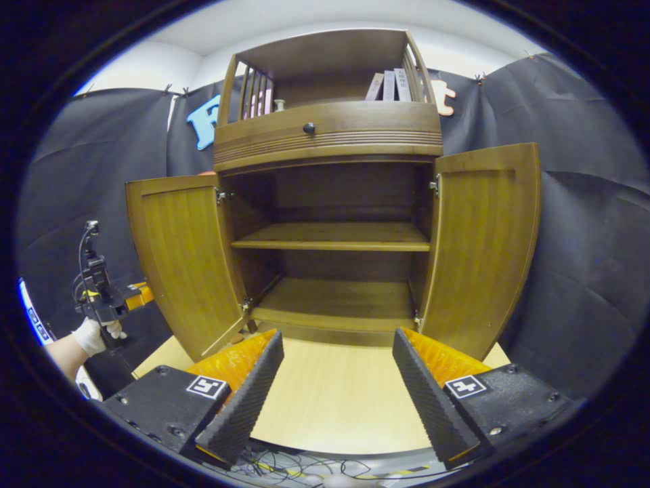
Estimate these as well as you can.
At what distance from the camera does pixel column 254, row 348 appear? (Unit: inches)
Roughly 4.6 inches.
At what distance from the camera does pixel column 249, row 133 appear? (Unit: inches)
Roughly 17.8 inches.
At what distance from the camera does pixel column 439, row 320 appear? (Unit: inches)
Roughly 16.1 inches.
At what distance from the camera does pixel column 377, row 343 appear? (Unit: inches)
Roughly 24.6 inches.
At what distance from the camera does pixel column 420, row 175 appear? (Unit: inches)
Roughly 23.8 inches.
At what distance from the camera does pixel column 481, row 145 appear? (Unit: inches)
Roughly 31.6 inches.
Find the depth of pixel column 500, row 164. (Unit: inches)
Roughly 7.0 inches.
